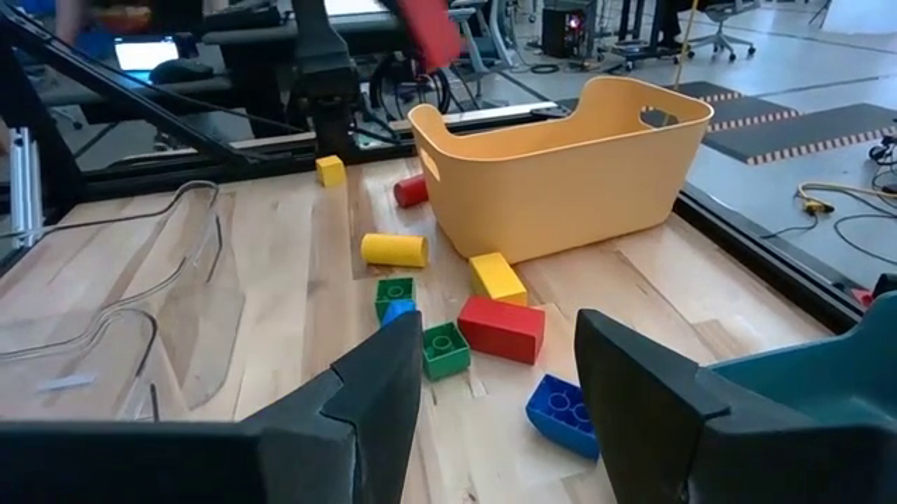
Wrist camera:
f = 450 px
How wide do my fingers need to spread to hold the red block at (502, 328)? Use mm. around 39 mm
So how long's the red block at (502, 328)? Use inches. around 2.5 in
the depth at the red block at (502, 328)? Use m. around 0.326 m
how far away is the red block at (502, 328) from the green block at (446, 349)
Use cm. around 4.3 cm
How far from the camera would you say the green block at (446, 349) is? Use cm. around 32.6 cm
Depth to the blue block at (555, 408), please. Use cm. around 27.6 cm
